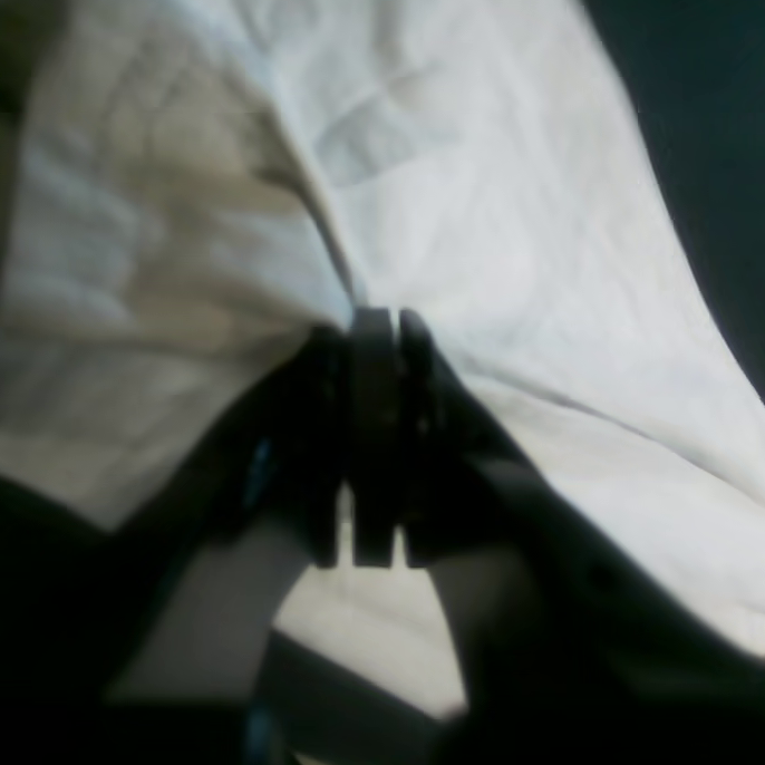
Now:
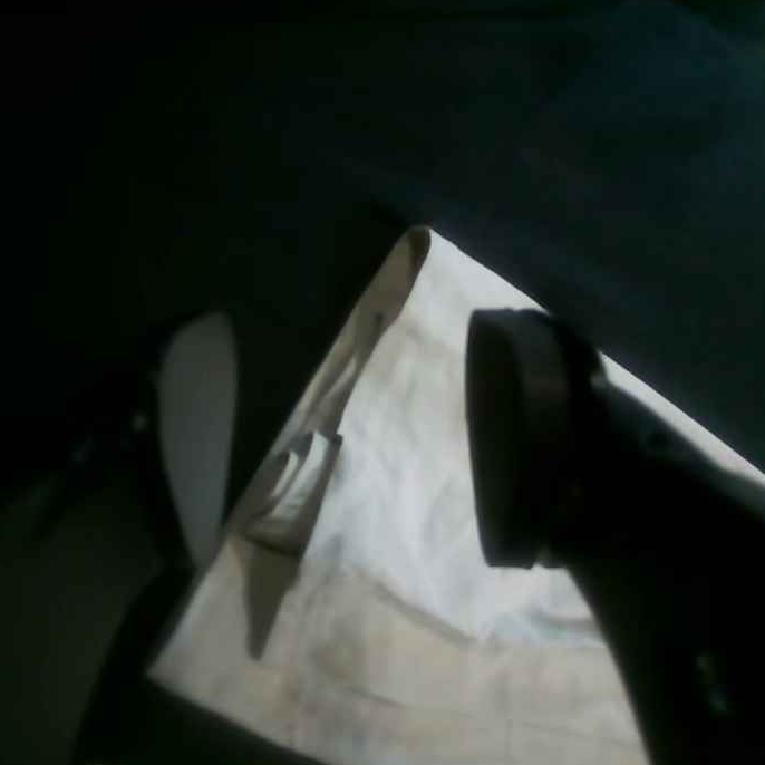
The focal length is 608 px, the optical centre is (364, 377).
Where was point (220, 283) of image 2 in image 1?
out of view
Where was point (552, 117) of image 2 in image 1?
out of view
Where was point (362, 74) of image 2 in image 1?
out of view
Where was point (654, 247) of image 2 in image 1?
out of view
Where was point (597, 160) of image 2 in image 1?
out of view
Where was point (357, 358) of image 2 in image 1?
out of view
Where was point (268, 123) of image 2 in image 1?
out of view
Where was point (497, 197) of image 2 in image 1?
out of view
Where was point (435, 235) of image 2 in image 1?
out of view
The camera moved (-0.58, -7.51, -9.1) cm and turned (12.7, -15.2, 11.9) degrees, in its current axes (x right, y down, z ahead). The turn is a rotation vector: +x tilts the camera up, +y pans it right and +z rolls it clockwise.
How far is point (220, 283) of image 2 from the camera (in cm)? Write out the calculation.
In image 1: out of view, so can't triangulate
Estimated depth ≈ 23.4 cm
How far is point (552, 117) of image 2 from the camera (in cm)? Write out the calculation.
In image 1: out of view, so can't triangulate
Estimated depth ≈ 31.8 cm
